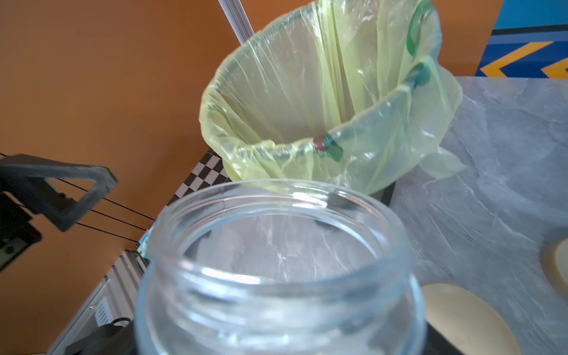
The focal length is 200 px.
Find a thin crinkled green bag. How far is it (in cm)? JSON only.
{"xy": [332, 100], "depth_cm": 32.3}
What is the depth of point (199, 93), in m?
0.628
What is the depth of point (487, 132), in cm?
35.1
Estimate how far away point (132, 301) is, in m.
0.483
